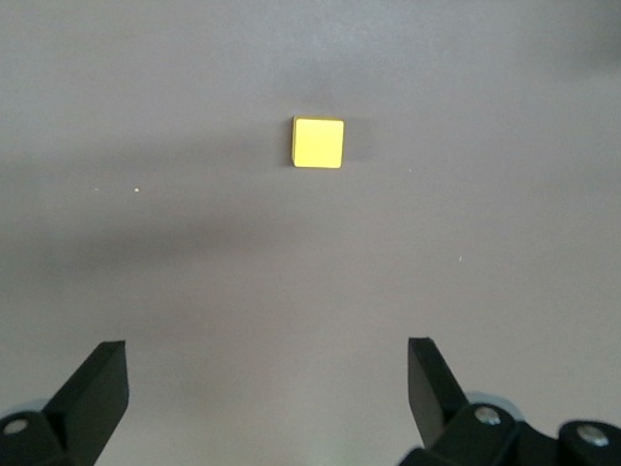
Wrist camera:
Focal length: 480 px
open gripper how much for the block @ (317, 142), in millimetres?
54 millimetres.
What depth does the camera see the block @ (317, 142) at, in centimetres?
50.0 centimetres.
